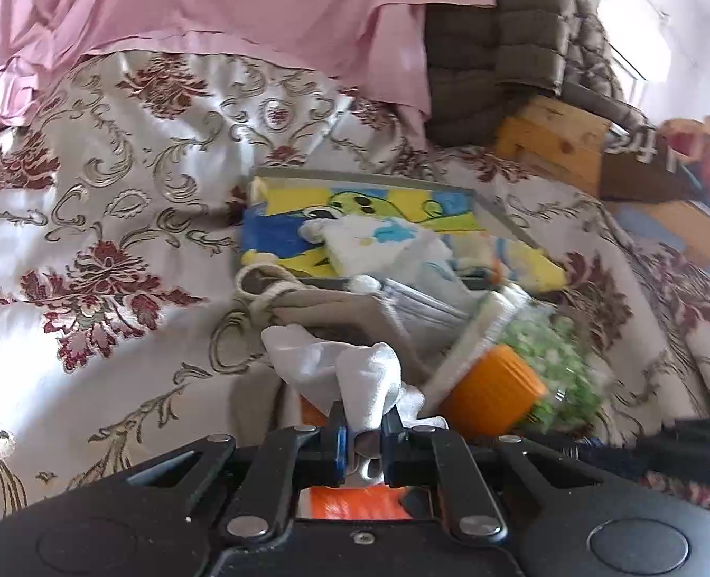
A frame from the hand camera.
Between the spot at pixel (510, 154) and the spot at pixel (148, 359), what's the distance? I need it in inches. Answer in JSON.
Answer: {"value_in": 30.5}
Between the spot at pixel (81, 410) and the spot at pixel (105, 223), what's the distance? I need it in inches. Answer in JSON.
Answer: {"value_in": 9.4}
Between the spot at pixel (696, 291) and the spot at pixel (182, 81), what's the distance? I need it in inches. Answer in JSON.
Answer: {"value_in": 31.5}
the camera and the spot at pixel (148, 359) more than 6 in apart? Answer in JSON.
Answer: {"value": true}
Tell me which of the spot at pixel (81, 410) and the spot at pixel (182, 81) sits nearer to the lens. Answer in JSON.
Answer: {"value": "spot at pixel (81, 410)"}
Depth reading at the spot at pixel (208, 28)? I need it in inches. Answer in JSON.
Answer: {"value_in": 24.6}
For the spot at pixel (510, 154) and the spot at pixel (105, 223), which is farther from the camera? Answer in JSON.
Answer: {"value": "spot at pixel (510, 154)"}
